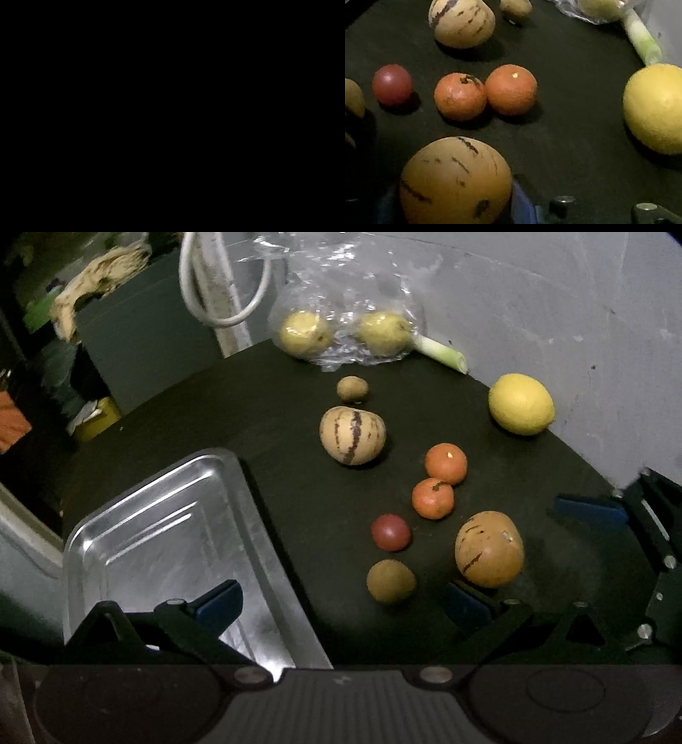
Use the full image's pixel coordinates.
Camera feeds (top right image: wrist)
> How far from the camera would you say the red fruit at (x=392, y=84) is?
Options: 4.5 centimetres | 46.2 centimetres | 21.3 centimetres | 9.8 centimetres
21.3 centimetres
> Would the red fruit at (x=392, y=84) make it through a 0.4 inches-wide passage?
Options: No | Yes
No
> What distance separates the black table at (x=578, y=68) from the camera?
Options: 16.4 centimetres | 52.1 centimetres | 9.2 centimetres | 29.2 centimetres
29.2 centimetres
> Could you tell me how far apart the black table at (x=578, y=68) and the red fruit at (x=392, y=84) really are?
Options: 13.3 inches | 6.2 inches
6.2 inches
